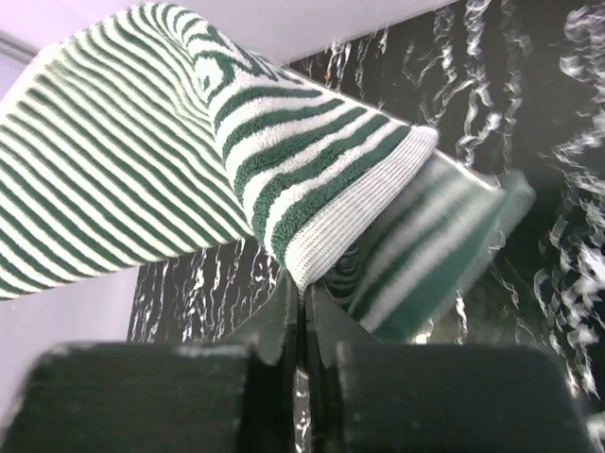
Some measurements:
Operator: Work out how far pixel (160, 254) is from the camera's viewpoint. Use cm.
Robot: 23 cm or so.
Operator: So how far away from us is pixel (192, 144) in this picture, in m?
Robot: It's 0.23 m away.
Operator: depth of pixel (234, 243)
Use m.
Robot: Approximately 0.66 m.
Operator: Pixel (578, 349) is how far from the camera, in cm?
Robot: Estimated at 34 cm.
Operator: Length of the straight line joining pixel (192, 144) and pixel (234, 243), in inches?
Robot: About 17 in, straight-line.
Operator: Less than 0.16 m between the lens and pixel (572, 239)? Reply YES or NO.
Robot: NO.
